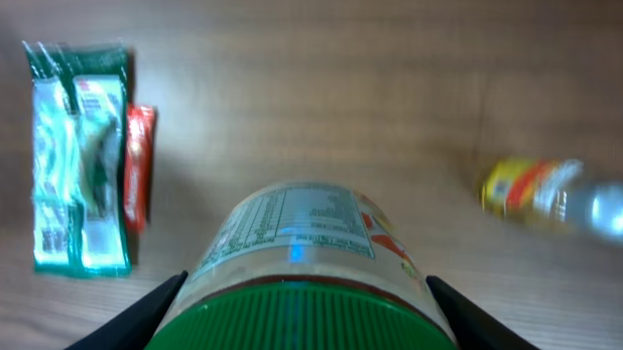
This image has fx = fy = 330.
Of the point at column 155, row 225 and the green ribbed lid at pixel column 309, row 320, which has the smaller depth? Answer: the green ribbed lid at pixel column 309, row 320
